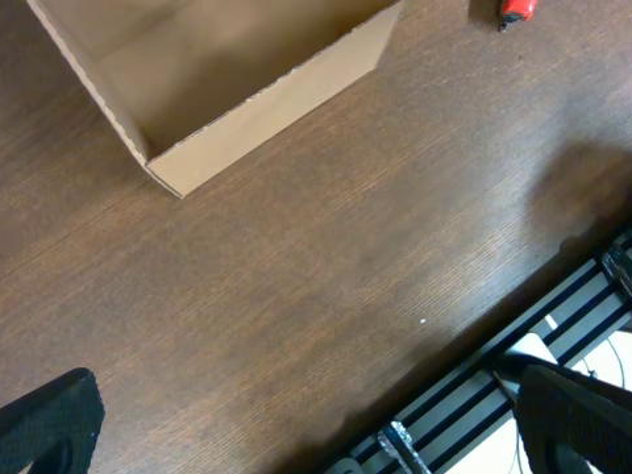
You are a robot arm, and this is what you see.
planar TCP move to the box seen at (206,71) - left: 3.5 inches, up: 1.6 inches
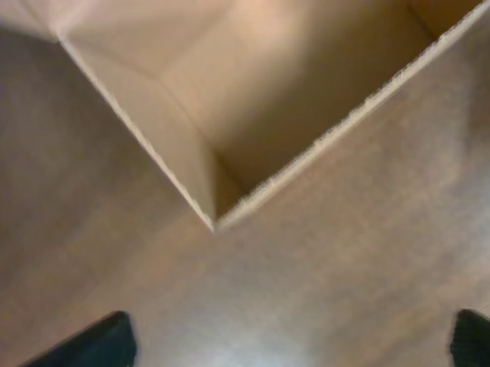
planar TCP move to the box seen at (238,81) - left: 1.8 inches, up: 1.3 inches
